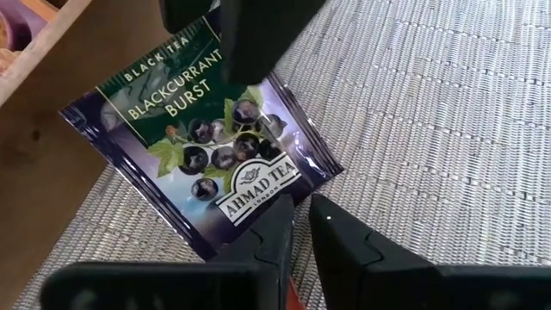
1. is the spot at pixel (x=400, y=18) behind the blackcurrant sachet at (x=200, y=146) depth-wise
yes
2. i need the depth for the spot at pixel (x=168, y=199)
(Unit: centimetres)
10.1 cm
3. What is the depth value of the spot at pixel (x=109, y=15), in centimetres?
11.6 cm
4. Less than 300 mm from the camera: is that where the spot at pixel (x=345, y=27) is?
yes
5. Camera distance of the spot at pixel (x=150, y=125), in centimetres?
9.9 cm
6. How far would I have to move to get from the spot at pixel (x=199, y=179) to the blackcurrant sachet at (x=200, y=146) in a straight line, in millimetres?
12 mm
